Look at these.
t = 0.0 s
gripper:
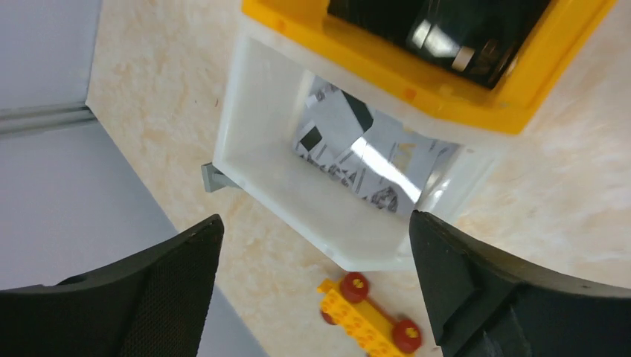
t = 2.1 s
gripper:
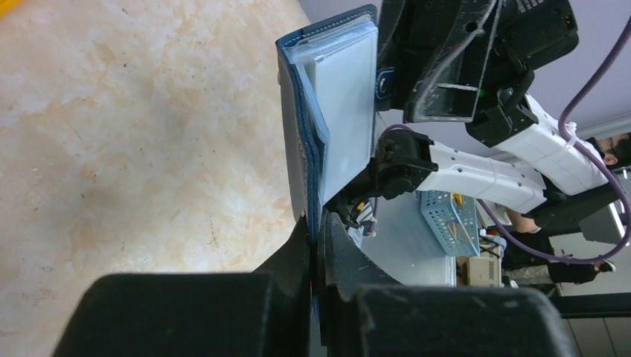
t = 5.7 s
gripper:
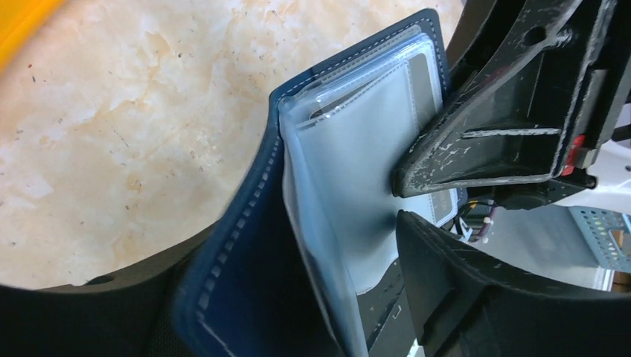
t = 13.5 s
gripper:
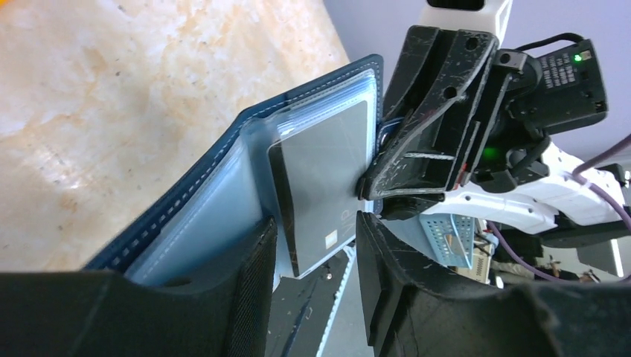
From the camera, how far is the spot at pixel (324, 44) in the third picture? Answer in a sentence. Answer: Along the camera's viewing axis, the spot at pixel (324, 44) in the third picture is 0.346 m out.
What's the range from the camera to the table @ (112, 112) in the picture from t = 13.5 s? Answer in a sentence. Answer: The distance from the camera to the table @ (112, 112) in the picture from t = 13.5 s comes out to 0.255 m.
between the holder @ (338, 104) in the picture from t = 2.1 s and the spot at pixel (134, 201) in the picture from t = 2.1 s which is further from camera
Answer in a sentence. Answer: In terms of distance to the camera, between the holder @ (338, 104) in the picture from t = 2.1 s and the spot at pixel (134, 201) in the picture from t = 2.1 s the larger belongs to the spot at pixel (134, 201) in the picture from t = 2.1 s.
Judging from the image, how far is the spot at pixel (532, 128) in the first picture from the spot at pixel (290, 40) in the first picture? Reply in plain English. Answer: Straight-line distance, the spot at pixel (532, 128) in the first picture to the spot at pixel (290, 40) in the first picture: 0.163 m.
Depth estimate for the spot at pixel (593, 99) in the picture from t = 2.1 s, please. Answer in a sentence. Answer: The spot at pixel (593, 99) in the picture from t = 2.1 s appears at a camera distance of 0.632 m.
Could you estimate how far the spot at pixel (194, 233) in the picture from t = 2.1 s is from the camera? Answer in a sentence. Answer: The spot at pixel (194, 233) in the picture from t = 2.1 s sits 0.301 m from the camera.
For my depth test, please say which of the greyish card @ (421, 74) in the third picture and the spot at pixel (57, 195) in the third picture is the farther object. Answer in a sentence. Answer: Of the two, the greyish card @ (421, 74) in the third picture and the spot at pixel (57, 195) in the third picture, the farther is the spot at pixel (57, 195) in the third picture.
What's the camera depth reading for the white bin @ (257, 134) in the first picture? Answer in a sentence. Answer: The depth of the white bin @ (257, 134) in the first picture is 0.269 m.
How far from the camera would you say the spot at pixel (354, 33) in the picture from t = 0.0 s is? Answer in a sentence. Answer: Along the camera's viewing axis, the spot at pixel (354, 33) in the picture from t = 0.0 s is 0.218 m out.
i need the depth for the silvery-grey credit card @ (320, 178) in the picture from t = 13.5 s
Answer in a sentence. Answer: Measured from the camera, the silvery-grey credit card @ (320, 178) in the picture from t = 13.5 s is 0.146 m away.
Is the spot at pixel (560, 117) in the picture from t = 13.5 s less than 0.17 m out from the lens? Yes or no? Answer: No
